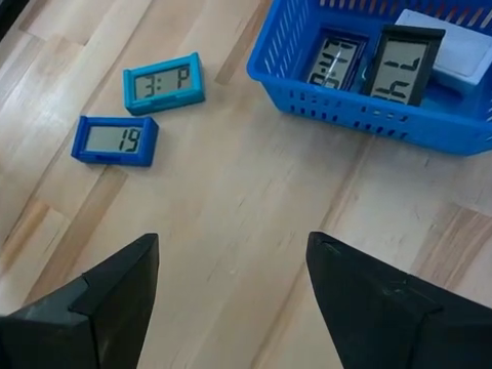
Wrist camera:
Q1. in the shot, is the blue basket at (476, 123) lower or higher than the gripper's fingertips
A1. higher

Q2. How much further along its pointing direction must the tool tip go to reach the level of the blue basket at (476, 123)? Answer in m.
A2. 0.062

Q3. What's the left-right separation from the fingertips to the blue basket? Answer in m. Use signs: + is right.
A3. 0.119

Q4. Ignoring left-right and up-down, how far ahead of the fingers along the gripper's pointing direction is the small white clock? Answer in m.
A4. 0.126

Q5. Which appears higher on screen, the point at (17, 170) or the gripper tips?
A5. the point at (17, 170)

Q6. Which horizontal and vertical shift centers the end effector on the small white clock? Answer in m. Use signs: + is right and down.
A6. [0.155, -0.066]

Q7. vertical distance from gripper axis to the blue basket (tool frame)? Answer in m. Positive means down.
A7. -0.031

